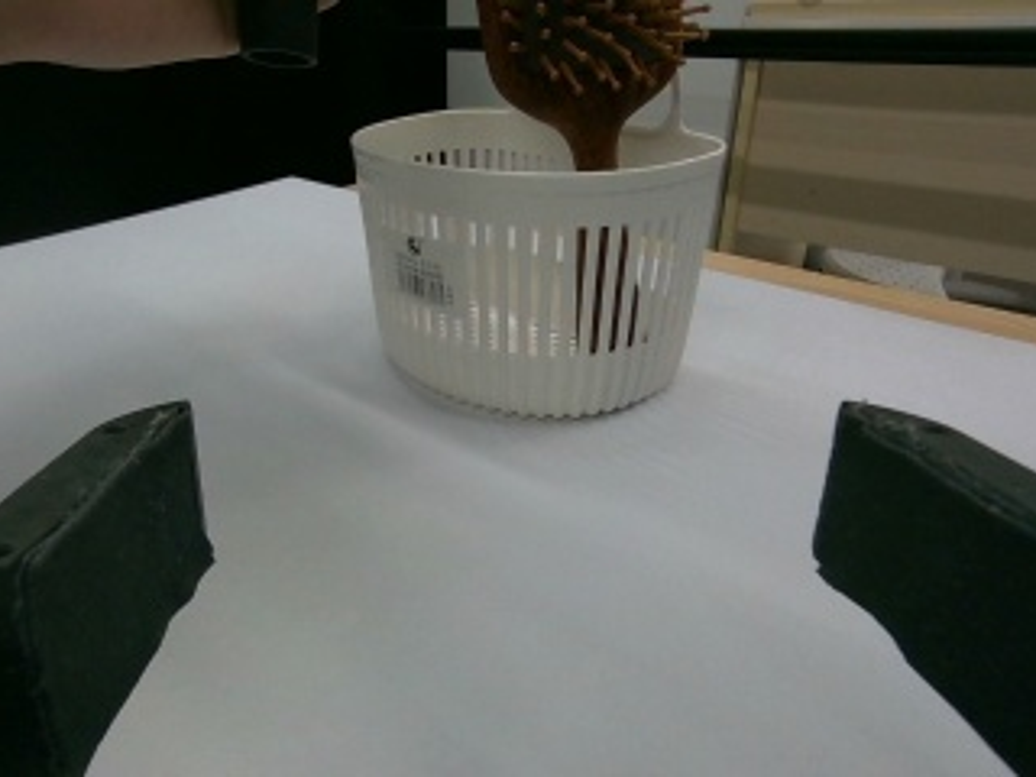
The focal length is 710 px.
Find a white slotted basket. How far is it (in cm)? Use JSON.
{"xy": [539, 257], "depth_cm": 25.2}
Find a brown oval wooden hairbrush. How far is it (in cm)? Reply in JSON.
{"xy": [581, 56], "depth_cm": 25.5}
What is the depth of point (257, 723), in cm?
17.3
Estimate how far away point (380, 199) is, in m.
0.28
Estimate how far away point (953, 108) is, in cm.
113.3
